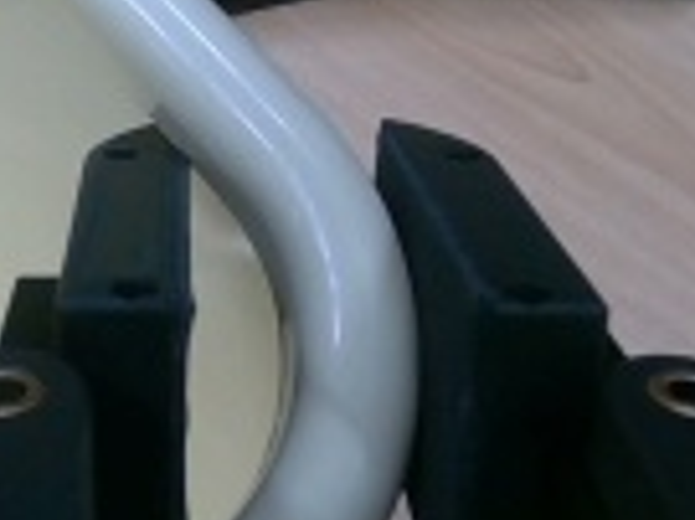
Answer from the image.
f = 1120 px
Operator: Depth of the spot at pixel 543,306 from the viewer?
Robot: Roughly 79 mm.
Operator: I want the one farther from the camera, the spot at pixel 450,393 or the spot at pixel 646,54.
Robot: I think the spot at pixel 646,54.
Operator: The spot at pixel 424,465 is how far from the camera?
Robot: I'd estimate 89 mm.
